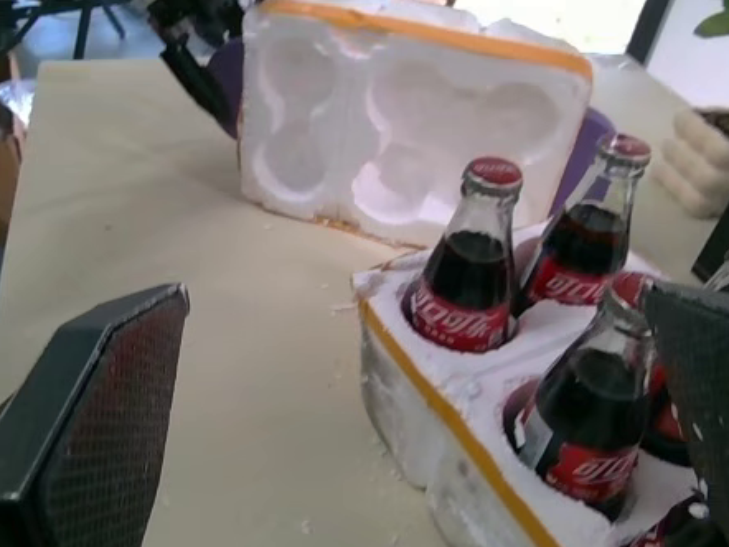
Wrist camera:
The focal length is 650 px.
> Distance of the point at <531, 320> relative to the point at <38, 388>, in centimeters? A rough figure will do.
32 cm
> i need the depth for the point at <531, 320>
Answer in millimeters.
363 mm
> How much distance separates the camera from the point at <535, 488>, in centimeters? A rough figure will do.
28 cm
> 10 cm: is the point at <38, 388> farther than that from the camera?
no
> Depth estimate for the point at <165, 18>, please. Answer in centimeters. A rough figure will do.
46 cm
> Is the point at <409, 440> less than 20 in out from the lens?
yes
